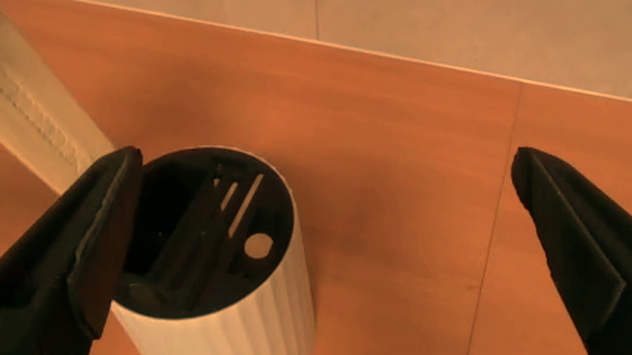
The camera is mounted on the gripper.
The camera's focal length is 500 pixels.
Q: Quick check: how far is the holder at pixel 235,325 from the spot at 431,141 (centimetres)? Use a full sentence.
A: The Euclidean distance from the holder at pixel 235,325 to the spot at 431,141 measures 43.6 centimeters.
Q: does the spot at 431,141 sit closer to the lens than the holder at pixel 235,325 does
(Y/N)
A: N
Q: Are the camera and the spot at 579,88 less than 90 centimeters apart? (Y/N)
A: Y
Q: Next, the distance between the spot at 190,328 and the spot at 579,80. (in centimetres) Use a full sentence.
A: The spot at 190,328 and the spot at 579,80 are 61.7 centimeters apart.
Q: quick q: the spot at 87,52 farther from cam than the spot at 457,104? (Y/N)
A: Y
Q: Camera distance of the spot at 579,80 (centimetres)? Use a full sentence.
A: The image puts the spot at 579,80 at a depth of 68.4 centimeters.
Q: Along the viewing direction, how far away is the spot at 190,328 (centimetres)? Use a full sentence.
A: The camera sees the spot at 190,328 at a depth of 31.9 centimeters.
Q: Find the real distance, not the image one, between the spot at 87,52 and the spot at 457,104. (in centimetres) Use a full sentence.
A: The spot at 457,104 lies at a distance from the spot at 87,52 of about 65.7 centimeters.
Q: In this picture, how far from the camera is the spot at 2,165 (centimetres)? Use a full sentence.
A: The estimated depth of the spot at 2,165 from the camera is 69.8 centimeters.
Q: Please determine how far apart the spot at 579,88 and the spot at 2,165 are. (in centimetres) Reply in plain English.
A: Straight-line distance, the spot at 579,88 to the spot at 2,165: 83.1 centimeters.
